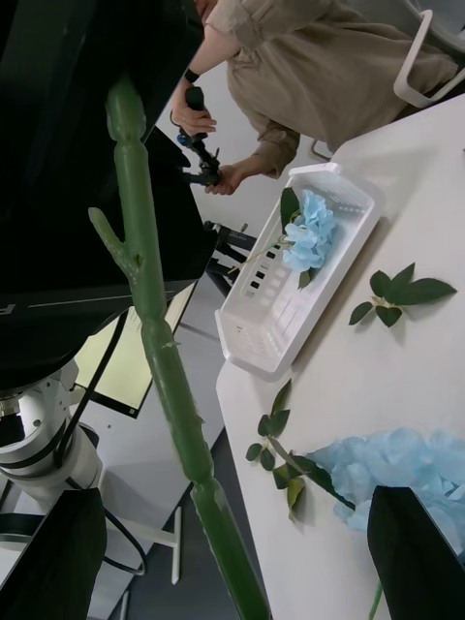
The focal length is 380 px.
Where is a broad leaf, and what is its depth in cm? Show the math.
Position in the image: (362, 311)
Edges: (350, 322), (369, 302)
Apparent size = √((369 - 350)² + (322 - 302)²) = 28 px
True size ≈ 4.0 cm
Distance from the camera = focal length · true size / apparent size = 380 · 4.0 / 28 = 54.3 cm
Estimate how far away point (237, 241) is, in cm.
123.3
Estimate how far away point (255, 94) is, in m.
1.210
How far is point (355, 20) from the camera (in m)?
0.969
